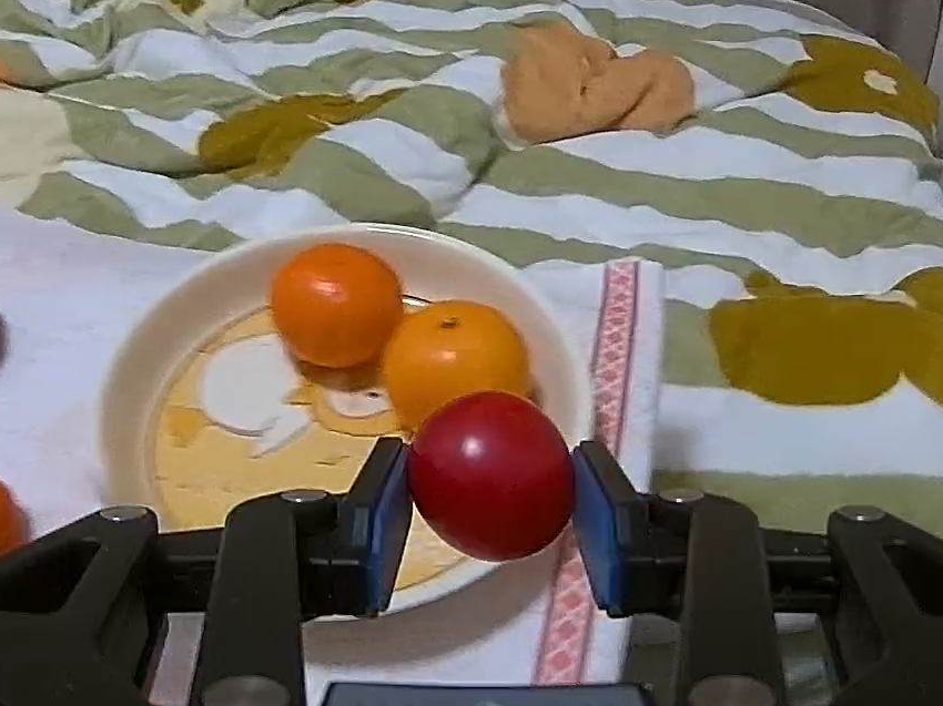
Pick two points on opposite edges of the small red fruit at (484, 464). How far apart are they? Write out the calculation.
True size ≈ 2.9 cm
Endpoints: (453, 401), (529, 554)
Size in the image = √((529 − 453)² + (554 − 401)²) = 171 px
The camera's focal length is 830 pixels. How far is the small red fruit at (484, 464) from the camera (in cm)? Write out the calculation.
Depth = focal length × true size / size in the image = 830 × 2.9 / 171 = 14.1 cm
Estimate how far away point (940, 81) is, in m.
1.130
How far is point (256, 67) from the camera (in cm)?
96.9
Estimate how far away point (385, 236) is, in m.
0.390
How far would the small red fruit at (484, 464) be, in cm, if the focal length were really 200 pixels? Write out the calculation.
Depth = focal length × true size / size in the image = 200 × 2.9 / 171 = 3.4 cm
